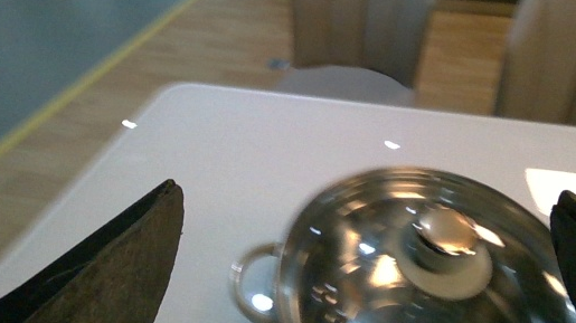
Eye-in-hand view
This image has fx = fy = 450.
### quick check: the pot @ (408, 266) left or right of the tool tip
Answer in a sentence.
For the pot @ (408, 266), it's right.

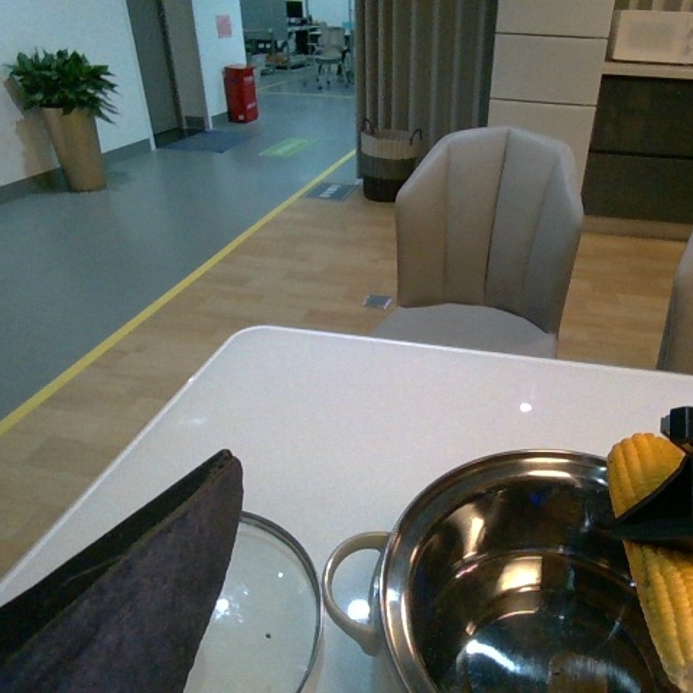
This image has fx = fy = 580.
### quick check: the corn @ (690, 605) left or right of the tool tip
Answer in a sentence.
For the corn @ (690, 605), it's right.

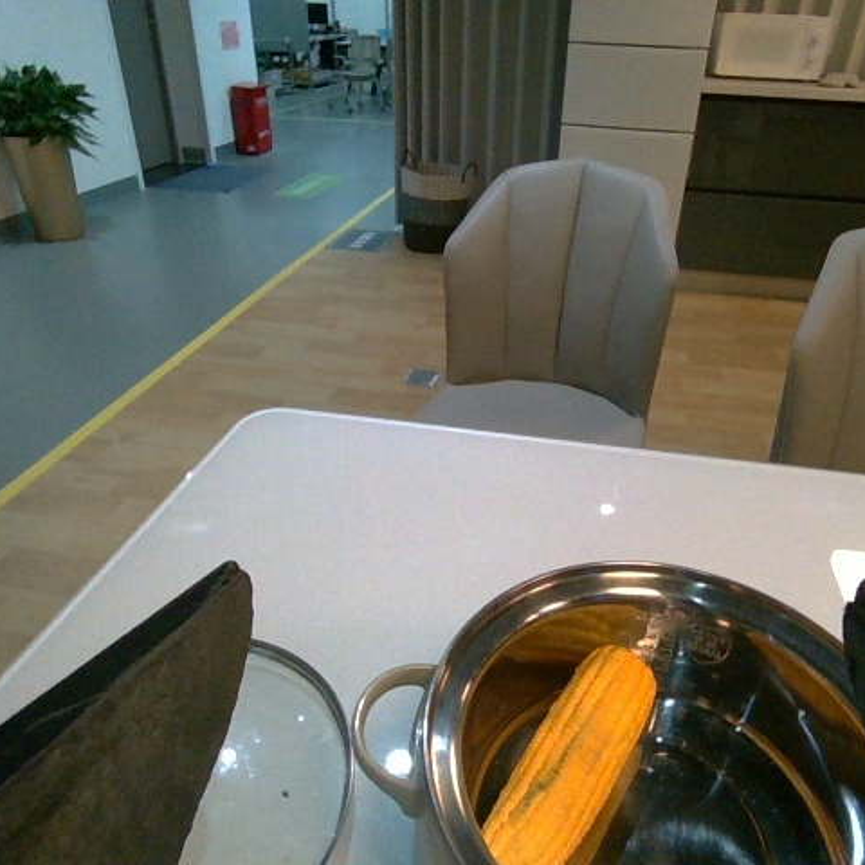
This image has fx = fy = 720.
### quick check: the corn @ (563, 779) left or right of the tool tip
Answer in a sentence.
For the corn @ (563, 779), it's right.

